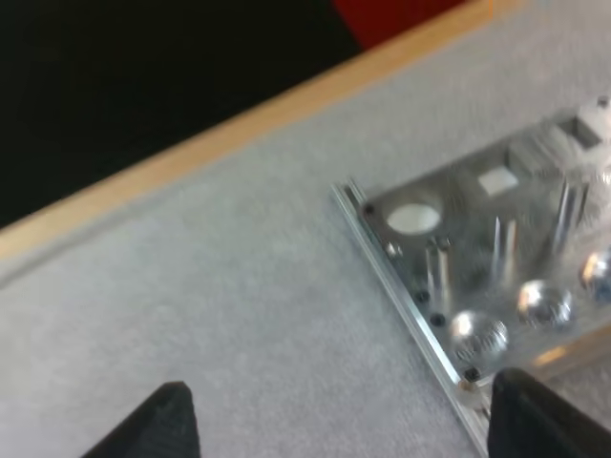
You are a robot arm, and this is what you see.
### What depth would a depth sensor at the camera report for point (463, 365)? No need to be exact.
16 in

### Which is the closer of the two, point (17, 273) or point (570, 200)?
Point (570, 200)

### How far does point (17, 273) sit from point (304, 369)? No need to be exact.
14 in

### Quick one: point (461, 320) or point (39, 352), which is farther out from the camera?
Point (39, 352)

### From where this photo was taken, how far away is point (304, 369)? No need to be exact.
19 in

